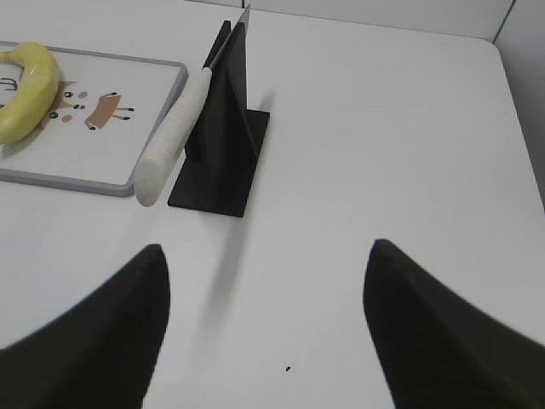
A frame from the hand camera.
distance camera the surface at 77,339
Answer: Looks like 7.3 cm.
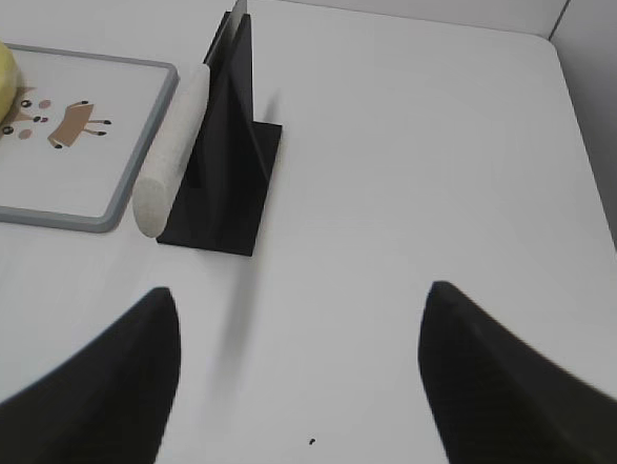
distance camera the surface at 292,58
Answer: Looks like 57.0 cm.
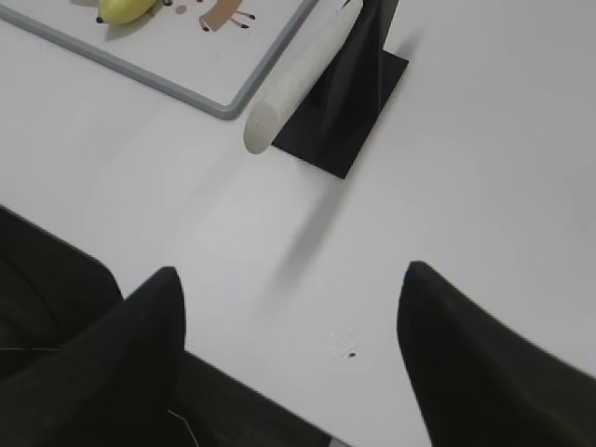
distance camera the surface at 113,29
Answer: Looks like 44.1 cm.
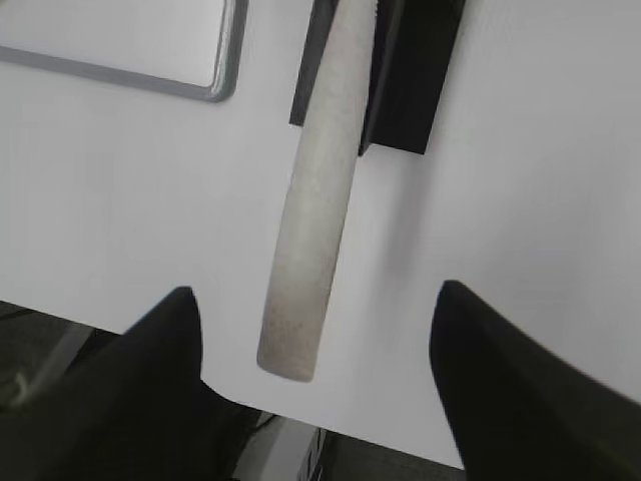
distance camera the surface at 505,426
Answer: Looks like 8.1 cm.
